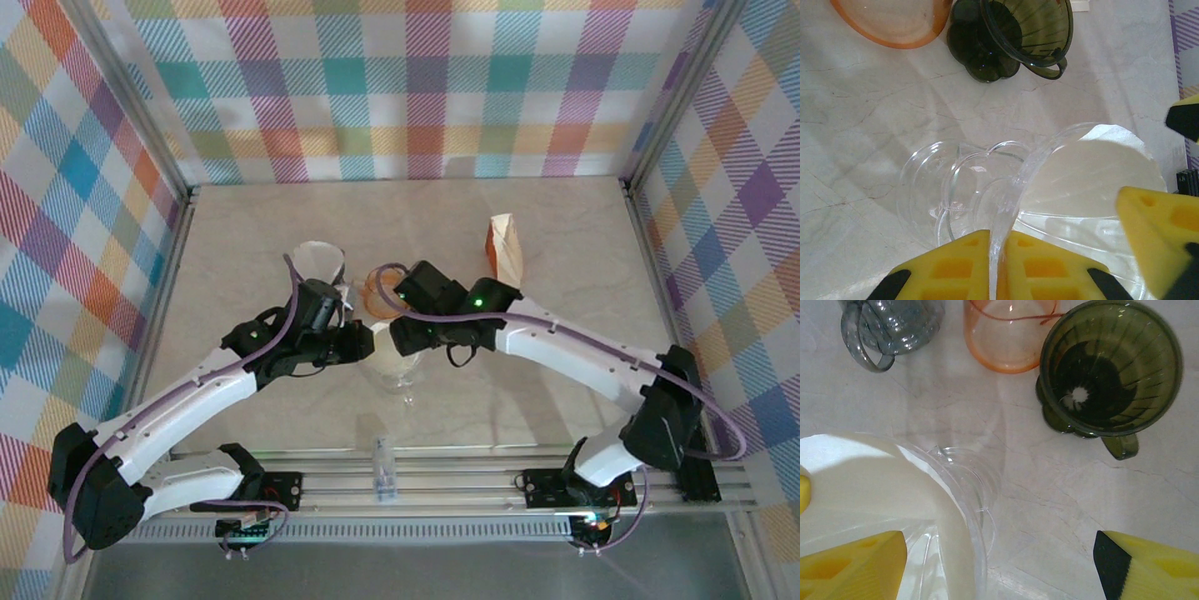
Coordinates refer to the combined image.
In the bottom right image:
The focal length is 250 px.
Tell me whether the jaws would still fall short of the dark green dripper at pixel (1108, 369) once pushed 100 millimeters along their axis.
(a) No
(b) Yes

(b)

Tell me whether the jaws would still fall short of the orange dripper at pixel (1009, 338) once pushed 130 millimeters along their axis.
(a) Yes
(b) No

(a)

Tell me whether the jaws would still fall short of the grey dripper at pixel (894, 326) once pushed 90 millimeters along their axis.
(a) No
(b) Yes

(b)

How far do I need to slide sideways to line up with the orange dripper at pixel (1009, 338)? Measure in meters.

Right by 0.011 meters.

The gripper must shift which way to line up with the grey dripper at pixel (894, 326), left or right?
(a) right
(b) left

(b)

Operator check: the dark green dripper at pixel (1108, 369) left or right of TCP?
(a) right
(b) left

(a)

